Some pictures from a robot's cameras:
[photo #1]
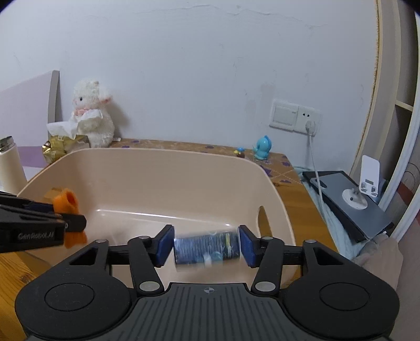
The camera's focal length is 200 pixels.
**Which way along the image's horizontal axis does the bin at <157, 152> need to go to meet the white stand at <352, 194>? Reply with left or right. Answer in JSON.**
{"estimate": "right"}

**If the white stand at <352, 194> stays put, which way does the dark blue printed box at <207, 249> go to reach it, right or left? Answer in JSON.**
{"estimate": "right"}

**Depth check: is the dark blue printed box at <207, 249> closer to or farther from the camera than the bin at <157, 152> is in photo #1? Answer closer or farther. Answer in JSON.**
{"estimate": "closer"}

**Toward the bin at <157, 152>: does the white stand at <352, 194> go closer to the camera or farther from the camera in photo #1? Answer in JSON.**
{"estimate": "closer"}

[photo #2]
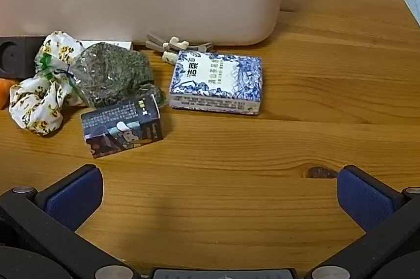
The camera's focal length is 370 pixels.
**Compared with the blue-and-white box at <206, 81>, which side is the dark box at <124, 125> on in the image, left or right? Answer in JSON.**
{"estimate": "left"}

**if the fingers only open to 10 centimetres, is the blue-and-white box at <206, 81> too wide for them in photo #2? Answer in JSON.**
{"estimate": false}

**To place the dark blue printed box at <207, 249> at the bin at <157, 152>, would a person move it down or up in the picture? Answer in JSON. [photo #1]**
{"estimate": "up"}

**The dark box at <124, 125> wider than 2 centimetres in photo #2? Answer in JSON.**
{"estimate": true}

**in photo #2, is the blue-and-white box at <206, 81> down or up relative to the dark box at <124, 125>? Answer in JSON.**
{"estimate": "up"}

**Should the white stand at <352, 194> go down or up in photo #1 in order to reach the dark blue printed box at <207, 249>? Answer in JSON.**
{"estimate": "down"}

